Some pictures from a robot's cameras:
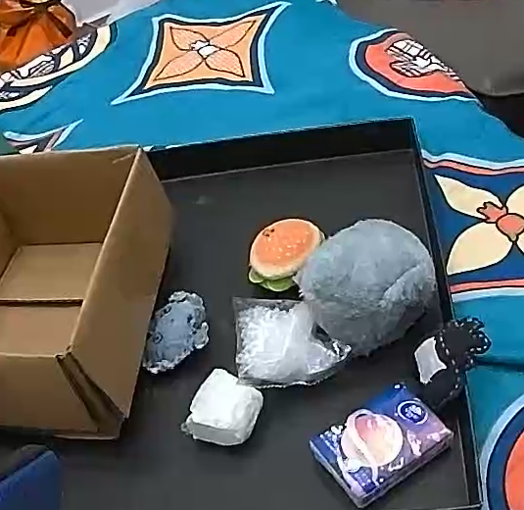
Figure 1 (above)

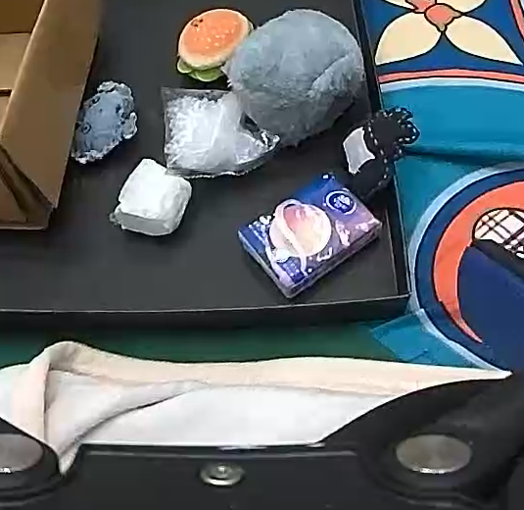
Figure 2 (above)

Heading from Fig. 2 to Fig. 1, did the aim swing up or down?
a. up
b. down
a. up
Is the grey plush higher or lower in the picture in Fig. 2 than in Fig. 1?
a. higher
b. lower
a. higher
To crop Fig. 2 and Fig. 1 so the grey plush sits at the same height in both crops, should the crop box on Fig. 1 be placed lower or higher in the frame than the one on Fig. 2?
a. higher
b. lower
b. lower
